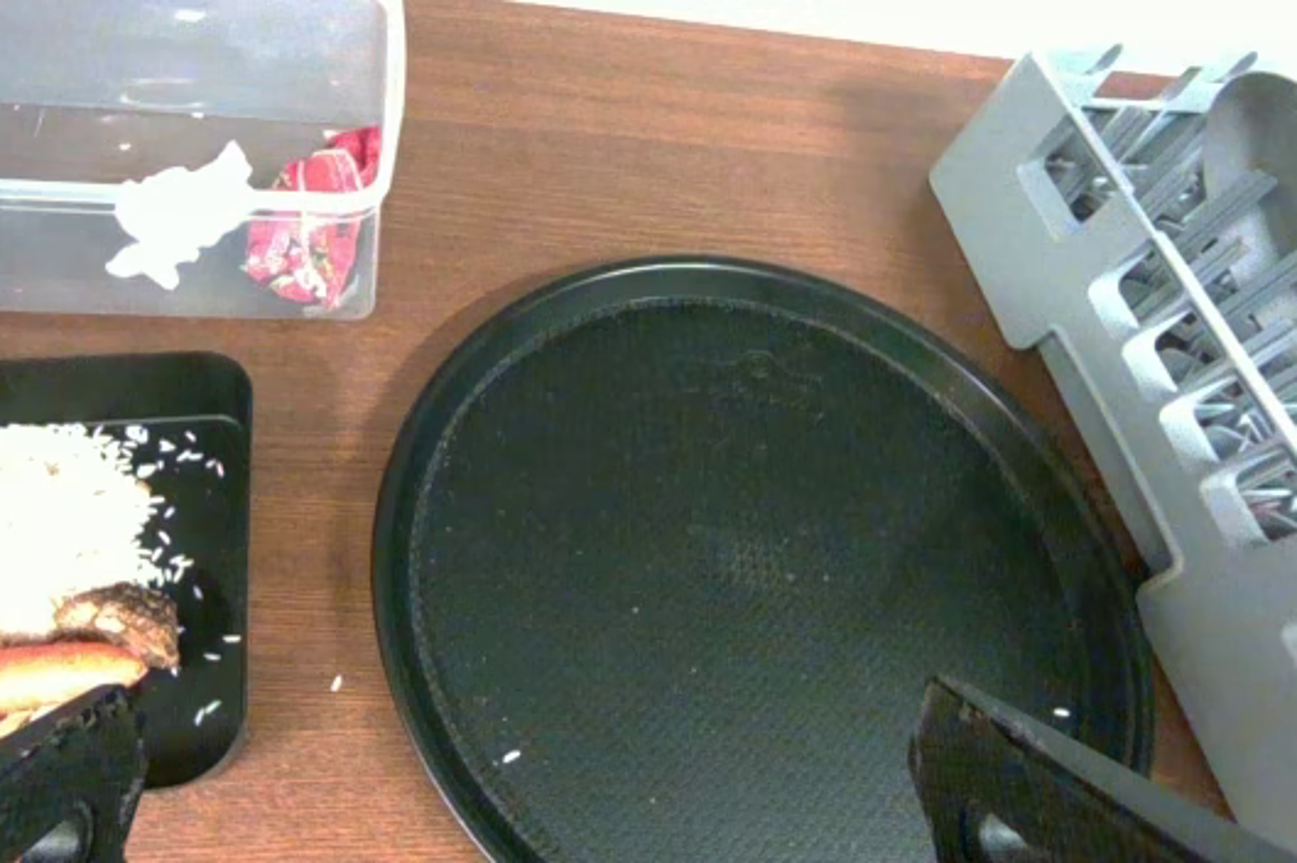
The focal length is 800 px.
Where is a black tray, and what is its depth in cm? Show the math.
Location: (736, 518)
Edge pixels: (376, 568), (1119, 568)
Size in the image = 1119 - 376 = 743 px
True size ≈ 36.8 cm
Depth = focal length × true size / size in the image = 800 × 36.8 / 743 = 39.6 cm
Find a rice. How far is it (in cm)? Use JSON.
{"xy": [11, 518], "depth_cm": 34.1}
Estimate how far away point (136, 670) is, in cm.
30.5
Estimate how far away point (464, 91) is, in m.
0.541
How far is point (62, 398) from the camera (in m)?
0.369
